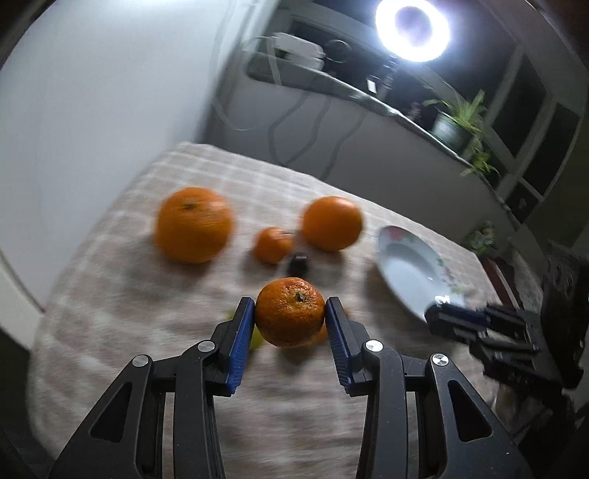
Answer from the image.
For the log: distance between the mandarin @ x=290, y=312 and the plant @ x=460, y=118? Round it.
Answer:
around 91 cm
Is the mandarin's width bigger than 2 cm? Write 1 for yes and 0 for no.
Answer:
1
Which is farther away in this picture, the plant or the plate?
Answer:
the plant
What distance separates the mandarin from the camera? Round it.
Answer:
around 10 cm
